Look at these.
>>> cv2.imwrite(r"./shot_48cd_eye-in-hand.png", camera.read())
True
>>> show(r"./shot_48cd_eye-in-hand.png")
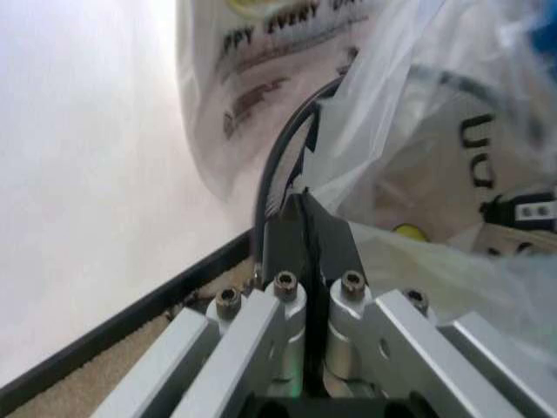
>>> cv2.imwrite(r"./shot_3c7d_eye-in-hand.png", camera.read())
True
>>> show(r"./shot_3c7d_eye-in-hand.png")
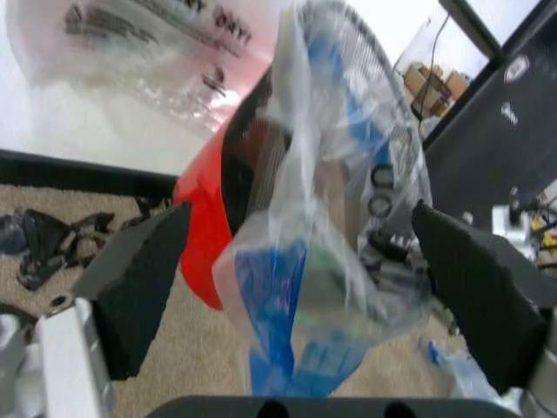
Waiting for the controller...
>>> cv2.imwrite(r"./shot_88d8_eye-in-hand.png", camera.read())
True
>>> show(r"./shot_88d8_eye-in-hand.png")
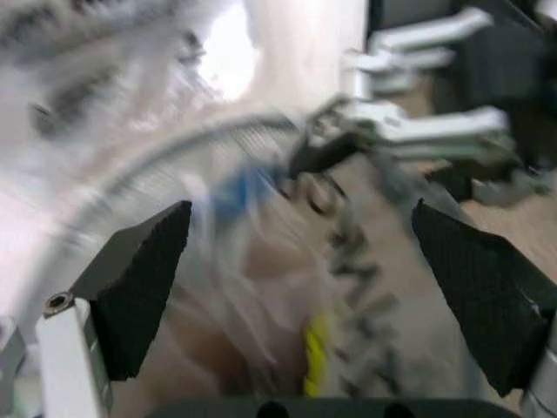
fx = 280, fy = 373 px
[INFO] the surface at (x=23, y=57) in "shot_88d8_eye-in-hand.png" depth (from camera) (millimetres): 281
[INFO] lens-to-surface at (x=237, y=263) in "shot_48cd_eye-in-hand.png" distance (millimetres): 558
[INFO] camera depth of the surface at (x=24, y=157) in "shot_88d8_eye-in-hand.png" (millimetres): 293
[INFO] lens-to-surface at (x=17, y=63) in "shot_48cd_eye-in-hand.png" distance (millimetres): 263
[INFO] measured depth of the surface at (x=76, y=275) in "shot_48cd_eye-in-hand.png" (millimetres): 409
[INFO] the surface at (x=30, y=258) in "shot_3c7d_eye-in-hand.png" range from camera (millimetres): 410
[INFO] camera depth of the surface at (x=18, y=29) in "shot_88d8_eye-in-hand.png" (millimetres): 274
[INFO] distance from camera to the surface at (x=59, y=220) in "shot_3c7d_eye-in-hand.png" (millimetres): 458
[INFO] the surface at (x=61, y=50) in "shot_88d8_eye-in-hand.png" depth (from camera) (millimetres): 304
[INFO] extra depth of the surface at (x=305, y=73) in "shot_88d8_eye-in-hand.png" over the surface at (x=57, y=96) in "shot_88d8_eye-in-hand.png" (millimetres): 238
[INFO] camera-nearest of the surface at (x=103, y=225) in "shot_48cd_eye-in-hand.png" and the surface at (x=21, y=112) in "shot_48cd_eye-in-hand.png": surface at (x=21, y=112) in "shot_48cd_eye-in-hand.png"
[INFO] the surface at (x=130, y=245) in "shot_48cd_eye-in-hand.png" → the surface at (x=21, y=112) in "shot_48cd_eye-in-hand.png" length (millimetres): 184
